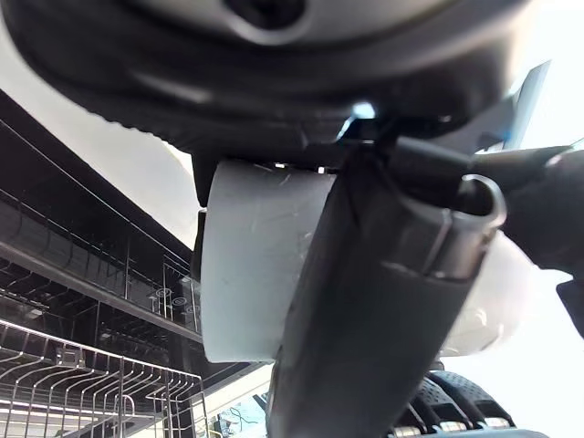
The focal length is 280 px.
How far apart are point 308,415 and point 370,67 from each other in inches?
3.17

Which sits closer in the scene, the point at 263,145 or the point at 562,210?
the point at 263,145

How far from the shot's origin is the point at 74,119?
0.129 m

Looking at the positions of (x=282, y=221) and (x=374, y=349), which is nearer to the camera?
(x=374, y=349)

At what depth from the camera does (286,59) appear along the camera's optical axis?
0.160 ft

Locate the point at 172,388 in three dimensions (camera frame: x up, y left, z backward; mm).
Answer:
(-288, 239, -503)

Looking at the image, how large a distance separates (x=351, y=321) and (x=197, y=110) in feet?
0.180

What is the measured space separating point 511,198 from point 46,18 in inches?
6.48

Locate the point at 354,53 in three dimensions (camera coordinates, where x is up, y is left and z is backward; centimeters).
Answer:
(3.0, -0.9, -4.7)

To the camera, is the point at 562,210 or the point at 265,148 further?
the point at 562,210

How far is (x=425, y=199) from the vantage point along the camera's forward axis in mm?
61

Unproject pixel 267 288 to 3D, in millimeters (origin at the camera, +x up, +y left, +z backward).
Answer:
(-18, 11, -85)

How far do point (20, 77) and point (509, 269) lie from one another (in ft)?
0.667

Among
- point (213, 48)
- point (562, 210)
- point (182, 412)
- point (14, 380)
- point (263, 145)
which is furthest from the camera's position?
point (182, 412)

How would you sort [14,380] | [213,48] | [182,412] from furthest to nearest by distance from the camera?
[182,412], [14,380], [213,48]

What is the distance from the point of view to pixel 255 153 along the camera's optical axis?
0.080 m

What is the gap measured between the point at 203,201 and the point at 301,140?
52 mm

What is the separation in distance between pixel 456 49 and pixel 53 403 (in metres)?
0.565

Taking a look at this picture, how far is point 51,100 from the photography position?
0.398 feet

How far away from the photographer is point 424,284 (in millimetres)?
57

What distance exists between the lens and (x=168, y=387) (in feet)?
1.633

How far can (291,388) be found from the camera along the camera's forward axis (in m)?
0.073

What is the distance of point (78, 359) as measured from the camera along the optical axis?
35.8 centimetres
